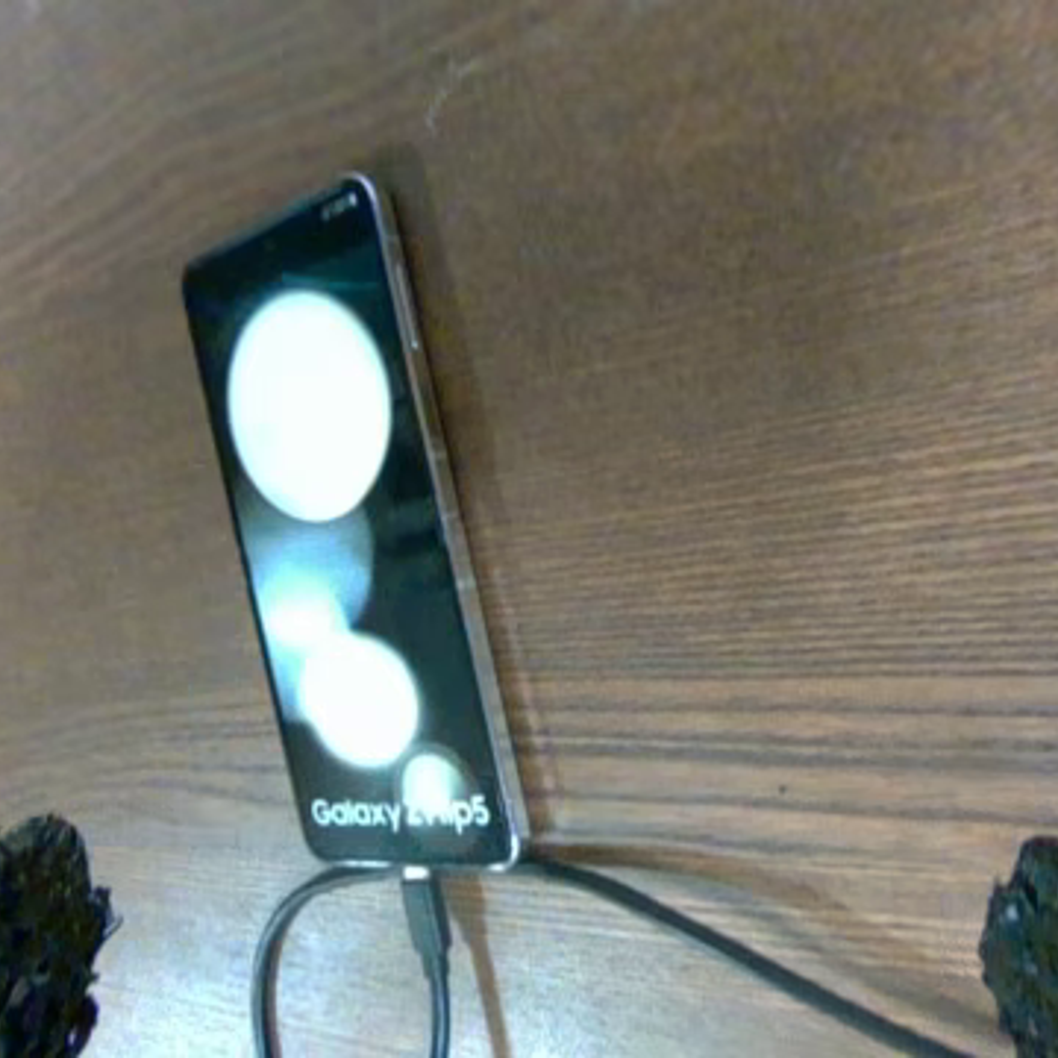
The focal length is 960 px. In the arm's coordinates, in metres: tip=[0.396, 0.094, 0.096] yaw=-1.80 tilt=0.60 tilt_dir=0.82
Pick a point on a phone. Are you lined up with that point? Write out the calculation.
Phone: at (301, 304)
Going straight down, the gripper lands at: (838, 643)
Offset right in the picture: about -0.130 m
Offset up in the picture: about 0.069 m
Picture right, in the arm's axes = (cos(yaw), sin(yaw)) = (cos(-1.80), sin(-1.80)) = (-0.227, -0.974)
Picture up, in the arm's axes = (-sin(yaw), cos(yaw)) = (0.974, -0.227)
Move = offset right * picture right + offset up * picture up = -0.130 * (-0.227, -0.974) + 0.069 * (0.974, -0.227) = (0.097, 0.111) m
Target = tip + move = (0.396, 0.094) + (0.097, 0.111) = (0.493, 0.205) m
Length of the move = sqrt(0.097^2 + 0.111^2) = 0.147 m
Lined up (within 0.02 m)? 0.147 >= 0.02, so no
